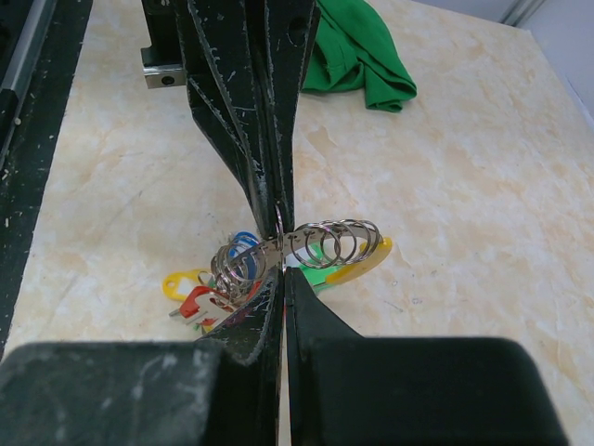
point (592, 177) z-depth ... 0.502 metres
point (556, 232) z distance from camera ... 0.426 metres
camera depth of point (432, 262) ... 0.354 metres
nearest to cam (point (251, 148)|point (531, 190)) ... point (251, 148)
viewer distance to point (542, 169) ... 0.477 metres
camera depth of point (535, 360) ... 0.334 metres
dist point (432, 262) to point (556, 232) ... 0.190 metres
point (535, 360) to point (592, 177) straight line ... 0.319 metres
